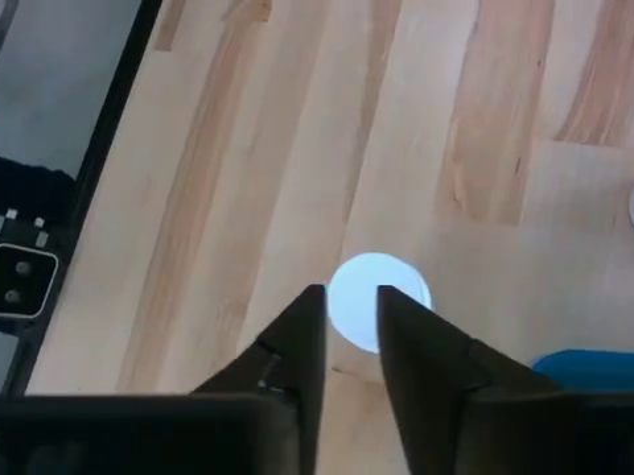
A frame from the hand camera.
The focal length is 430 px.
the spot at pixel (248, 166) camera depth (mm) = 273
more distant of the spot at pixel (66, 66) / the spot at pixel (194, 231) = spot at pixel (66, 66)
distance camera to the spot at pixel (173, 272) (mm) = 271
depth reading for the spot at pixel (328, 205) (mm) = 250
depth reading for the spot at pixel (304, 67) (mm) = 277
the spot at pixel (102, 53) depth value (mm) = 1532
